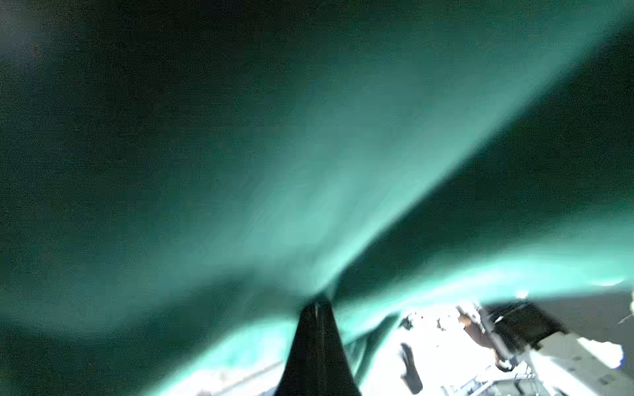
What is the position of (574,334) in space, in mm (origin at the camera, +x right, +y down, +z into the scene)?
(384, 194, 324)

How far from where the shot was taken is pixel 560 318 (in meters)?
0.342

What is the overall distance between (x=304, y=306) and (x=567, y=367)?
0.480m

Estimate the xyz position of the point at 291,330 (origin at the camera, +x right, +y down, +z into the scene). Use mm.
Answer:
(-9, 59, 102)

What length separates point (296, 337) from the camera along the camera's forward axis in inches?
2.96

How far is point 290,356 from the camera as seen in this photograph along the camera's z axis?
6.7 centimetres

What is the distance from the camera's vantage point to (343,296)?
0.096 metres

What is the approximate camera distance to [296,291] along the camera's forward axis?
3.49 inches

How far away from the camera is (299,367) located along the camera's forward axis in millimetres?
64

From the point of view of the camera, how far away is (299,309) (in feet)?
0.309

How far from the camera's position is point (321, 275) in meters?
0.088

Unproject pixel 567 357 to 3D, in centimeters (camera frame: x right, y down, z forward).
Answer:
(37.2, 22.5, 32.3)

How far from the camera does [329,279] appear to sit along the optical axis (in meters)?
0.090
